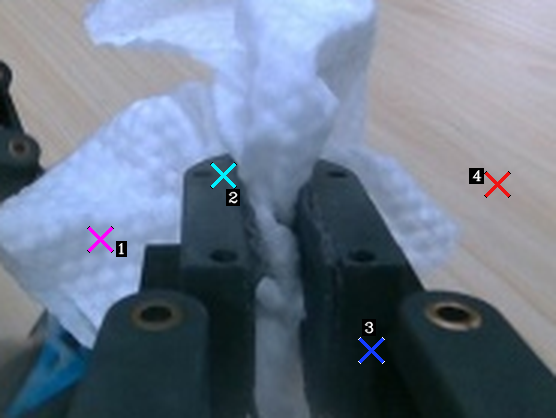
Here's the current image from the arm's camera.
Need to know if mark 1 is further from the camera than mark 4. no
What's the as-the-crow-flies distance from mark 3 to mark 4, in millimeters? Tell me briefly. The estimated distance from mark 4 to mark 3 is 261mm.
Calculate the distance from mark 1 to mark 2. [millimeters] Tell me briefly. As the crow flies, mark 1 to mark 2 is 31mm.
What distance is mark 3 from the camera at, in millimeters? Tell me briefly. From the viewpoint of this photo, mark 3 is 77mm away.
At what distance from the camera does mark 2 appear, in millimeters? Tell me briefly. From where the picture was taken, mark 2 is about 95mm away.
